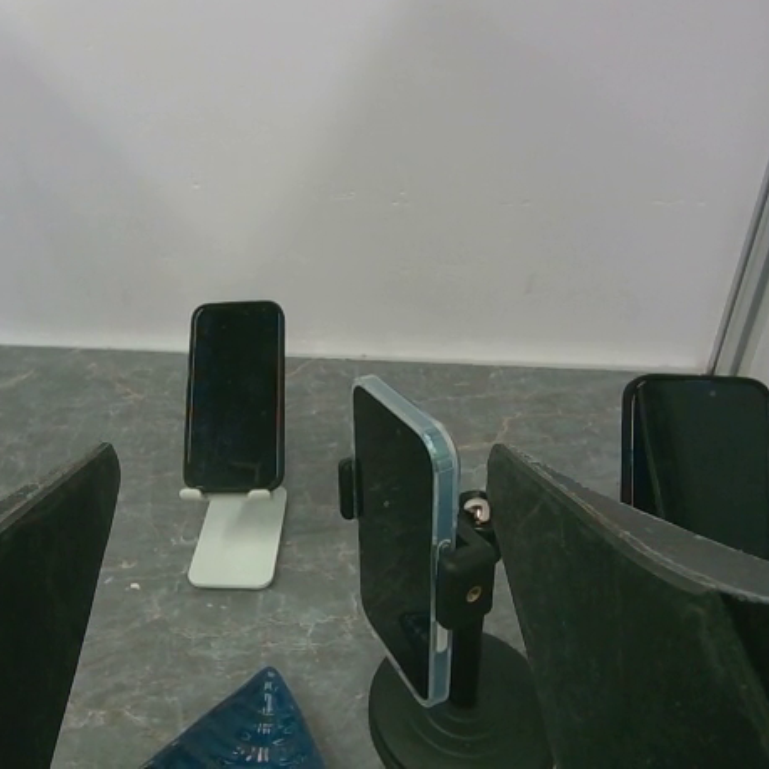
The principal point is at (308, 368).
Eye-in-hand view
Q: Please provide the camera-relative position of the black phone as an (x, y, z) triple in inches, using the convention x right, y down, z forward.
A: (-2.2, 0.7, 19.7)
